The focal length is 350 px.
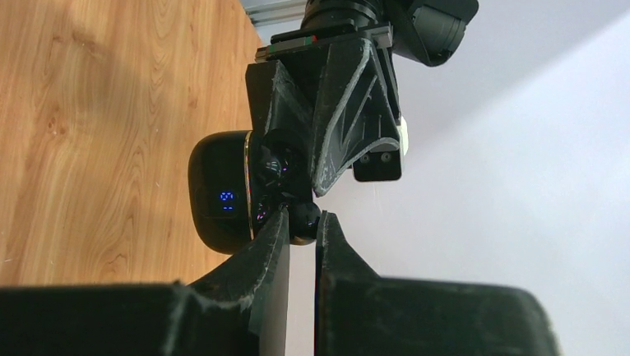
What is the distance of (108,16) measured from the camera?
1.163 ft

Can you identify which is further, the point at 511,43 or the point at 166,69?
the point at 511,43

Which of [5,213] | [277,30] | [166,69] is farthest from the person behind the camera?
[277,30]

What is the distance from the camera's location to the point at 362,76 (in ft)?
0.627

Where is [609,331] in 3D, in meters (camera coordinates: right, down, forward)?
(0.439, 0.230, 0.522)

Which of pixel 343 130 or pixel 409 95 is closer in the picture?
pixel 343 130

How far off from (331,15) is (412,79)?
529 millimetres

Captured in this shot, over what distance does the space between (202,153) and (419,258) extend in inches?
21.23

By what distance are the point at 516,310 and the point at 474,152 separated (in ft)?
2.196

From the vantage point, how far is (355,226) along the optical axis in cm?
64.9

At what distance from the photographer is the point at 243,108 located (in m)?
0.684

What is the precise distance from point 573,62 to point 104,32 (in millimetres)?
755

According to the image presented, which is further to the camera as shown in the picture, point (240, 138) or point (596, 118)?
point (596, 118)

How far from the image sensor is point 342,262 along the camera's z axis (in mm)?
91

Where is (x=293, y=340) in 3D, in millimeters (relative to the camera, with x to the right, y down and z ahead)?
(-38, 285, 612)

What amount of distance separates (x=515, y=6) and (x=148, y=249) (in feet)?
2.609

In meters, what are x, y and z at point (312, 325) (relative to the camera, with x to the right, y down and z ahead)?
(-0.003, 0.257, 0.613)

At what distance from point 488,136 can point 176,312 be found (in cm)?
69.8

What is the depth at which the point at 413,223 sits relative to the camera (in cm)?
62.8

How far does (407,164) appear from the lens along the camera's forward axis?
663 millimetres

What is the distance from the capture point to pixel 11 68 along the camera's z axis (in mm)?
258

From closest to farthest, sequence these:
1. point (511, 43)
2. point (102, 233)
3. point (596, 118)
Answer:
point (102, 233)
point (596, 118)
point (511, 43)

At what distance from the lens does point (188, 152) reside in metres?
0.482
